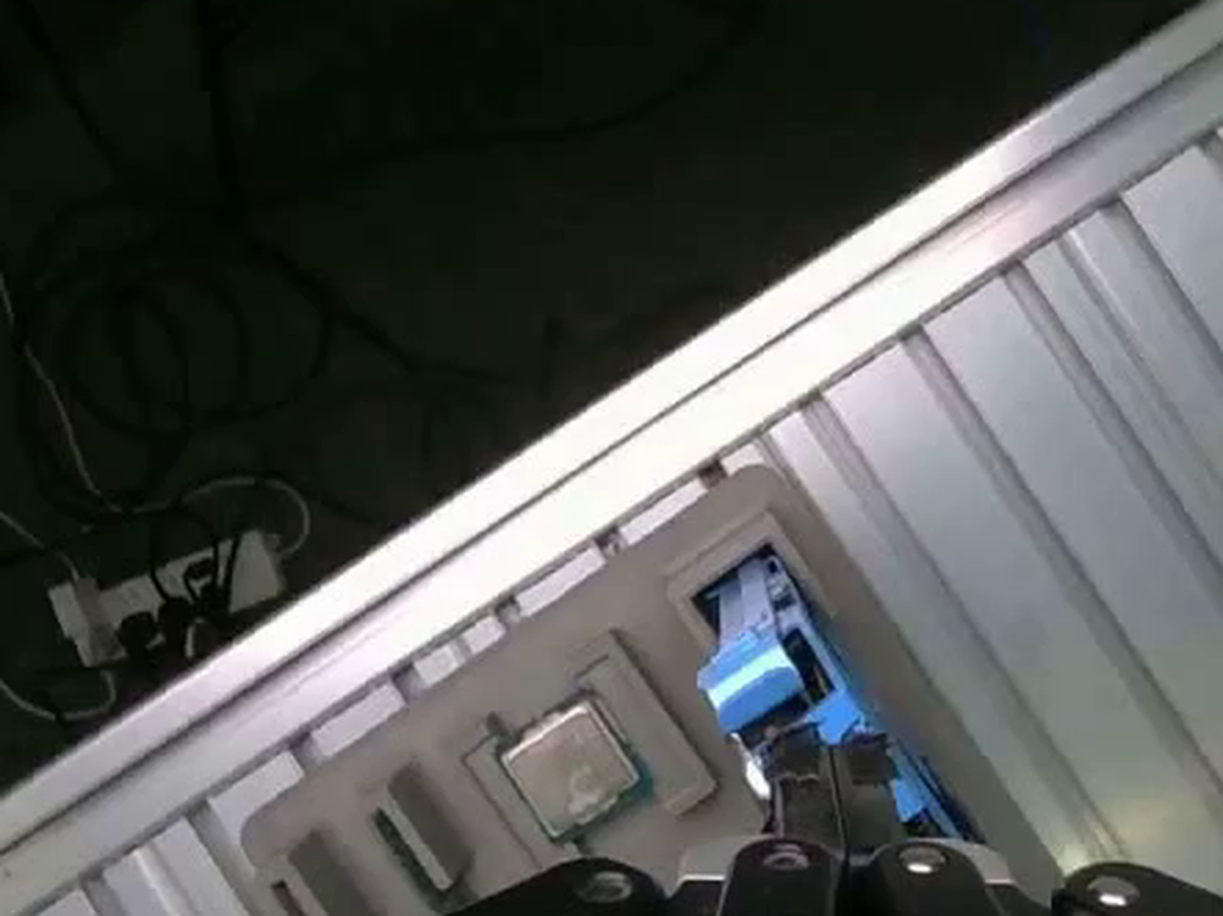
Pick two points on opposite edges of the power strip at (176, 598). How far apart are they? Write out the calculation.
Real size ≈ 23.5 cm
Endpoints: (61, 630), (277, 570)
Apparent size = √((277 - 61)² + (630 - 570)²) = 224 px
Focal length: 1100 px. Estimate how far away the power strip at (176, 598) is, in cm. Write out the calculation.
Depth = focal length · real size / apparent size = 1100 · 23.5 / 224 = 115.4 cm
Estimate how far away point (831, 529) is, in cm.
35.6
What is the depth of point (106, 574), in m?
1.15
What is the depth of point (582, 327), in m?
1.15
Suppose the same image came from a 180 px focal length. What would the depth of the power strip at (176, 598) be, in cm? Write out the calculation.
Depth = focal length · real size / apparent size = 180 · 23.5 / 224 = 18.9 cm
